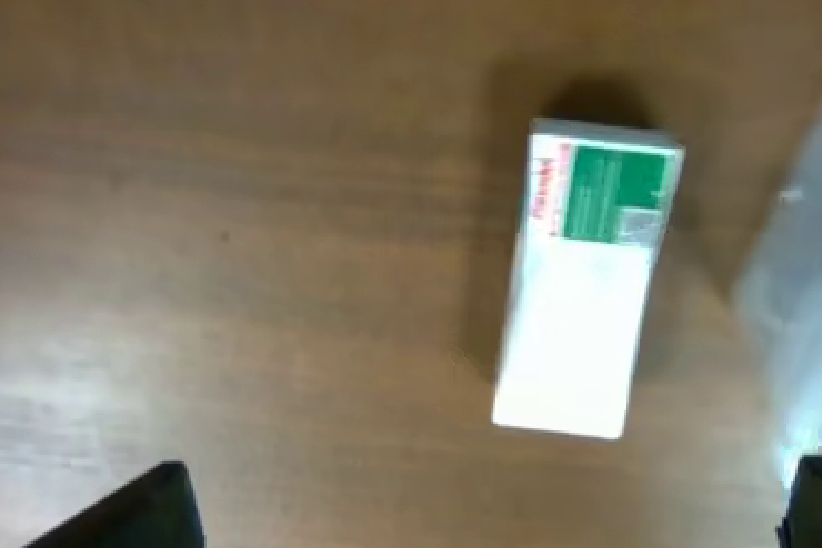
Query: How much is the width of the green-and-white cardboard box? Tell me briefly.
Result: Measured across, the green-and-white cardboard box comes to 0.047 m.
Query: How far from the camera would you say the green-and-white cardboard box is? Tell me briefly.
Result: From the viewpoint of this photo, the green-and-white cardboard box is 0.240 m away.
